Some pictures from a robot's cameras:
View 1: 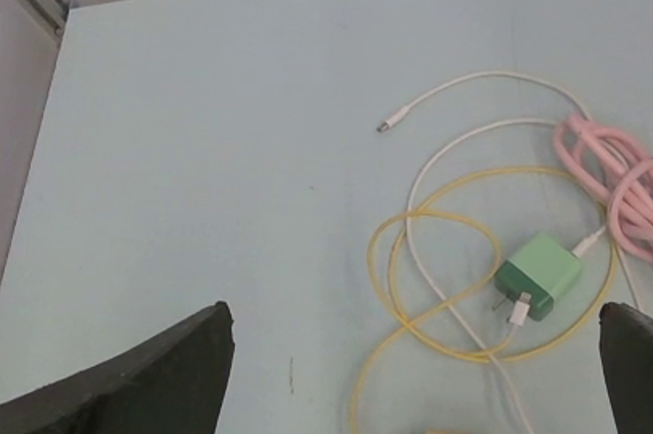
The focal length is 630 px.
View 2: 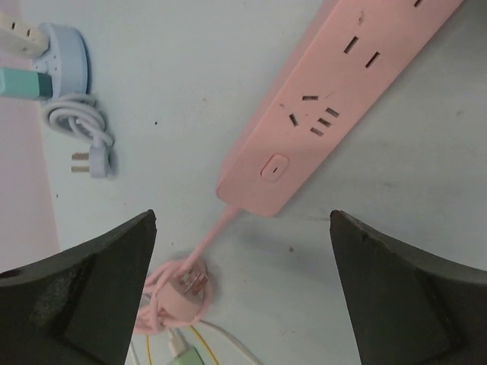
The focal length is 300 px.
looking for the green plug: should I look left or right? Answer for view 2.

Left

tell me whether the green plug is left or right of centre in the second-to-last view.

Right

